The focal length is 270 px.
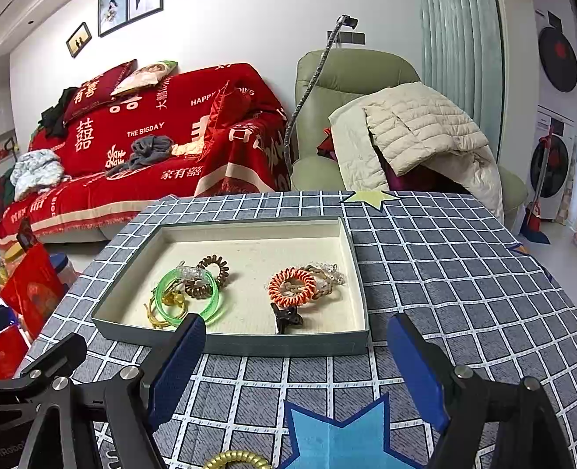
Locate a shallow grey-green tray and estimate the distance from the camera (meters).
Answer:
(280,347), 0.218 meters

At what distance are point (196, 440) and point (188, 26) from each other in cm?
221.5

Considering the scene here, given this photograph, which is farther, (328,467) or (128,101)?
(128,101)

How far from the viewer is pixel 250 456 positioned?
0.468 ft

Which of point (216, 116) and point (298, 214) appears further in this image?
point (216, 116)

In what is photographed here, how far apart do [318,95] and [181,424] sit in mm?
1364

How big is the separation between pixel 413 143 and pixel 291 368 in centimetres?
64.3

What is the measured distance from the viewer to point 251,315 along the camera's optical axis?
27.2 centimetres

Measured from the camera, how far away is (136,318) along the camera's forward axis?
0.272 metres

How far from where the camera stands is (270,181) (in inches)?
40.26

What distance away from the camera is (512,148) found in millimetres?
982

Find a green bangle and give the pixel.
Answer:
(215,297)

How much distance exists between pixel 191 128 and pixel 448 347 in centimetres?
167.6

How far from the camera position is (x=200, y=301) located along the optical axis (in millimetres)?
294

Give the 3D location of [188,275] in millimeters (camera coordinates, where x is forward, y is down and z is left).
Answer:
(297, 47, 117)

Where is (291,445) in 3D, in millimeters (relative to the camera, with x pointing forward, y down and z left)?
(155, 156, -1)

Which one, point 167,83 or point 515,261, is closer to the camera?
point 515,261

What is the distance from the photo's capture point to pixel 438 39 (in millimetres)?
1121

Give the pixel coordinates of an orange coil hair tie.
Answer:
[279,286]

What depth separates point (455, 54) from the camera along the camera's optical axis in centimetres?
100.4
